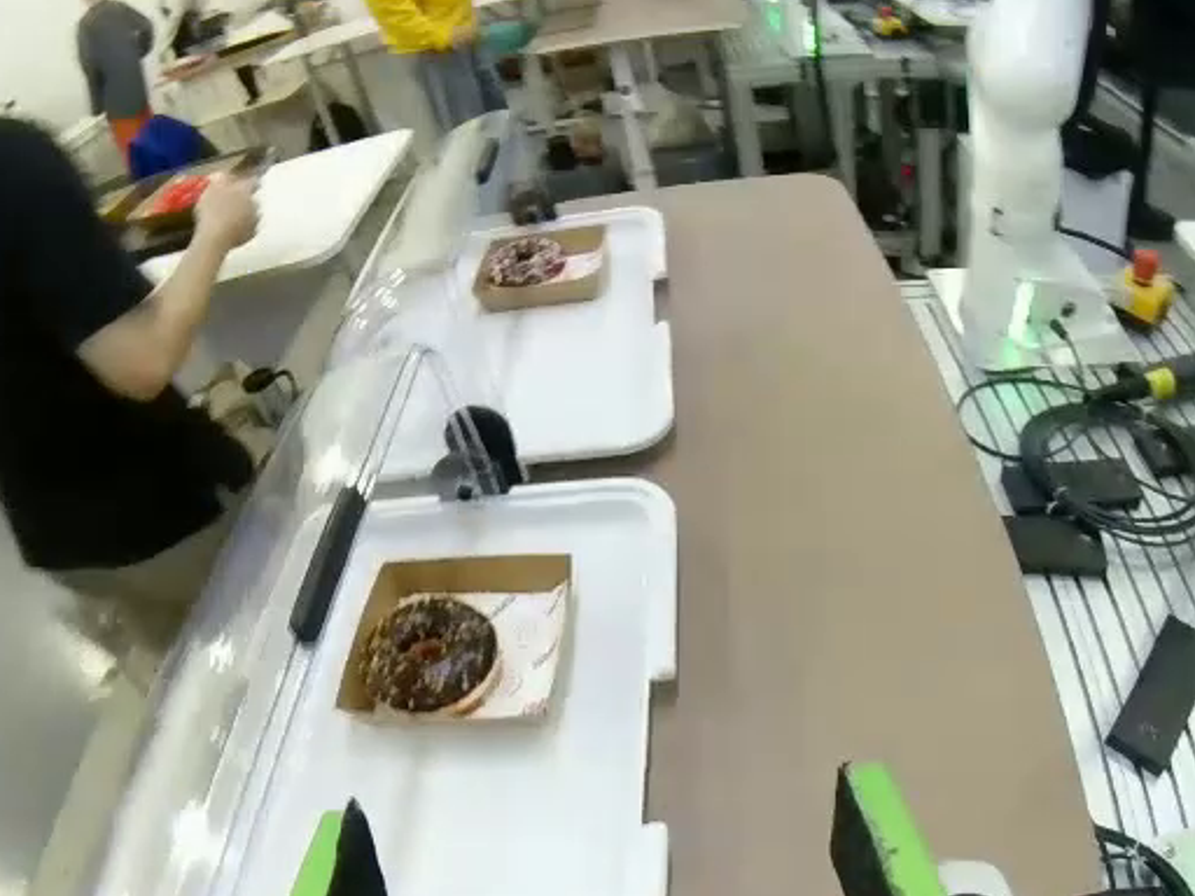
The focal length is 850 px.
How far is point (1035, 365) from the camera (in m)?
0.855
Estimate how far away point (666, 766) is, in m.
0.488
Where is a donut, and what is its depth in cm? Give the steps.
Position in the image: (430, 659)
Endpoints: (365, 651), (498, 658)
Size in pixels = sqrt((498 - 365)**2 + (658 - 651)**2) = 133 px
Physical size ~ 8.8 cm
Depth = focal length * physical size / size in pixels = 850 * 8.8 / 133 = 56.2 cm
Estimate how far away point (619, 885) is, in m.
0.432
